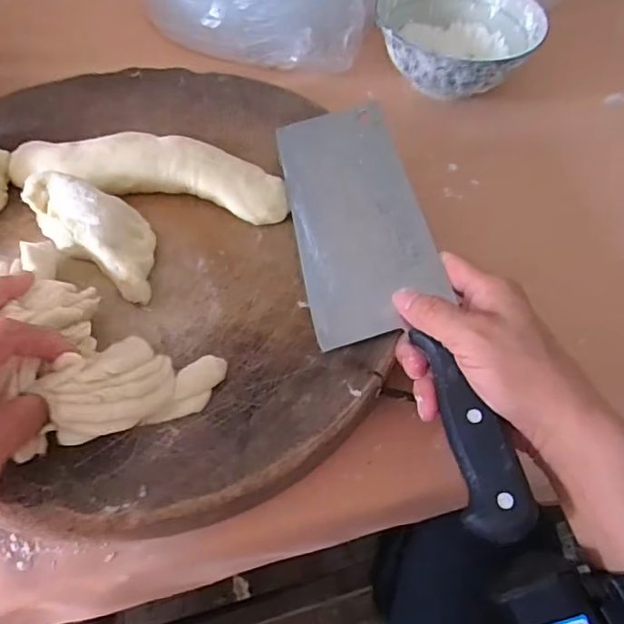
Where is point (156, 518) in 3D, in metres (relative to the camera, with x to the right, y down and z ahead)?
(-0.074, 0.098, 0.257)

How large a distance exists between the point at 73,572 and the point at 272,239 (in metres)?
0.217

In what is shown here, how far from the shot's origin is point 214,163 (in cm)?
36.3

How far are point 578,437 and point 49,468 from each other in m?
0.250

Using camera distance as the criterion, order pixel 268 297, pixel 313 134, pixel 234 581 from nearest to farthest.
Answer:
pixel 268 297, pixel 313 134, pixel 234 581

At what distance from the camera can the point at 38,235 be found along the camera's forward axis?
348 mm

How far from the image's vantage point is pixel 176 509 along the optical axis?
25.8 cm

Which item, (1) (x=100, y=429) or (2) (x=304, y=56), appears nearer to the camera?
(1) (x=100, y=429)

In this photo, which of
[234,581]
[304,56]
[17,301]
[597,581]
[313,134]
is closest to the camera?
[597,581]

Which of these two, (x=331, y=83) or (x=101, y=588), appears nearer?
(x=101, y=588)

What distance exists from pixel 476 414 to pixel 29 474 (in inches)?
8.60

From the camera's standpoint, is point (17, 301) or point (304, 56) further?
point (304, 56)

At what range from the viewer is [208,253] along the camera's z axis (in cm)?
34.5

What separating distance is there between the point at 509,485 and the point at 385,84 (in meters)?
0.403

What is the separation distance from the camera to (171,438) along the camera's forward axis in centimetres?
27.8

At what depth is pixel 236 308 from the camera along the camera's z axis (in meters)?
0.323

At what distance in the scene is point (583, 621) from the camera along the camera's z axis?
24.0 centimetres

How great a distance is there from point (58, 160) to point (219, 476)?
236 millimetres

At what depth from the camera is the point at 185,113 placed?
416 mm

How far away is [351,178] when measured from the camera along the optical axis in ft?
1.194

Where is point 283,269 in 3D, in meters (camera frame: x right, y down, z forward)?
(-0.018, -0.026, 0.340)

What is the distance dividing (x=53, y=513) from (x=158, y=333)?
10.5 centimetres

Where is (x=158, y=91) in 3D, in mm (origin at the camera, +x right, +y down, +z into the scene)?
(-122, -175, 429)
